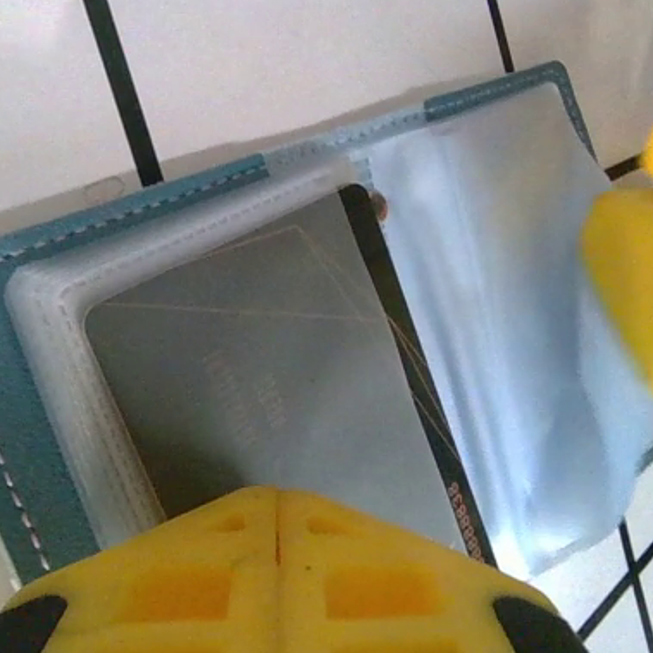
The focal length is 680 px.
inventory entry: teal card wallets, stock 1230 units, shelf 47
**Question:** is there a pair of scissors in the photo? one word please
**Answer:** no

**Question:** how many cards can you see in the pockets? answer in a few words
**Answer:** just one card

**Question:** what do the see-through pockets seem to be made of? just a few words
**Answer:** clear, flexible plastic

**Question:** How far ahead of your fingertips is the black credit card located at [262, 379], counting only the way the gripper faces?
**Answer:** Roughly 1.5 cm

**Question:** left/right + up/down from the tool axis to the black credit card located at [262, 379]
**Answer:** 0.1 cm left, then 1.4 cm up

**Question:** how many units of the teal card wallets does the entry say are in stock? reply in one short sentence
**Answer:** the entry lists 1230 units in stock.

